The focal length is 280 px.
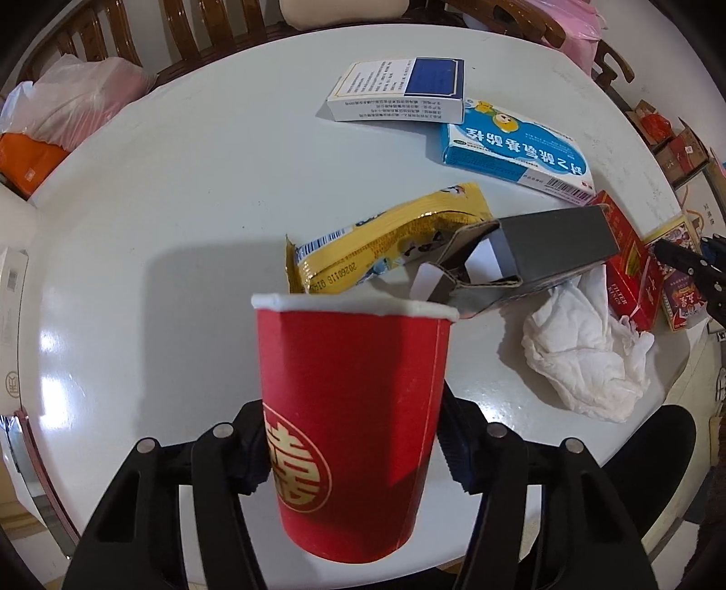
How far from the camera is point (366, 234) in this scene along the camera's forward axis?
107 millimetres

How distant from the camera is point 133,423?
0.381ft

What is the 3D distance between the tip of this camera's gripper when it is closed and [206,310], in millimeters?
87

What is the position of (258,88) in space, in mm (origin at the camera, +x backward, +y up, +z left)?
(-170, 183, 85)

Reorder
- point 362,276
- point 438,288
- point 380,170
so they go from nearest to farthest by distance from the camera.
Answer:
point 438,288, point 362,276, point 380,170

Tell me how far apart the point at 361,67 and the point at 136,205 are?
19.1 cm

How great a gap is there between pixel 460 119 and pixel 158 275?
20.2 cm

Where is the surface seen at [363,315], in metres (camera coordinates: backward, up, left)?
(-0.060, -0.002, -0.001)

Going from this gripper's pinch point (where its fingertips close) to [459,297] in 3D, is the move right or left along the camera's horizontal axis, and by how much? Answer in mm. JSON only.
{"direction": "right", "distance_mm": 36}

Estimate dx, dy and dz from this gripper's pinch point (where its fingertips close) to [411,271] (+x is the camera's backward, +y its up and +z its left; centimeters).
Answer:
(-0.5, 5.2, -2.6)

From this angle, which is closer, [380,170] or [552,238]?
[552,238]

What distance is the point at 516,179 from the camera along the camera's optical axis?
14.3 centimetres

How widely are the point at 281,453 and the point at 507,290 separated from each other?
0.088 metres

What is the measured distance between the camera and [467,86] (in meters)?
0.171

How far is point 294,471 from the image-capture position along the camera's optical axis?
64 millimetres

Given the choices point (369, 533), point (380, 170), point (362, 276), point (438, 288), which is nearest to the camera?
point (369, 533)

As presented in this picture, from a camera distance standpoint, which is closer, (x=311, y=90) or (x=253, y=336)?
(x=253, y=336)

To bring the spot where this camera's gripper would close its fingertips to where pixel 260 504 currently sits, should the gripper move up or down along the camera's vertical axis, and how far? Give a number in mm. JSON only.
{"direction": "down", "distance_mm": 69}

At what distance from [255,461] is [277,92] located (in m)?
0.241

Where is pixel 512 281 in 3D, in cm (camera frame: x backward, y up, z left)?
(-8.6, 0.9, -5.3)

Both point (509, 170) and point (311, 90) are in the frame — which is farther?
point (311, 90)

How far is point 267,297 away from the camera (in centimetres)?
6.1

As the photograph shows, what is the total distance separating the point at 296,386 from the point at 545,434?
0.142m

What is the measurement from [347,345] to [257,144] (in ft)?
0.536

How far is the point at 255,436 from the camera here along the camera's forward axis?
0.076 metres

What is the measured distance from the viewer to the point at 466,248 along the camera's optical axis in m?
0.097

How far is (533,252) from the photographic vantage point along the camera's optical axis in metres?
0.084
